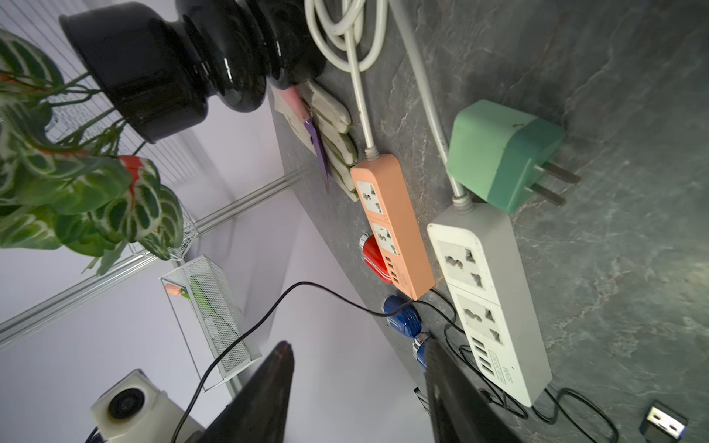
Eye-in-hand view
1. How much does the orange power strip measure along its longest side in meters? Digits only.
0.153
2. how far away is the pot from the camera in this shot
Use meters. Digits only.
0.190
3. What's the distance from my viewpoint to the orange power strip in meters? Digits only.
0.249
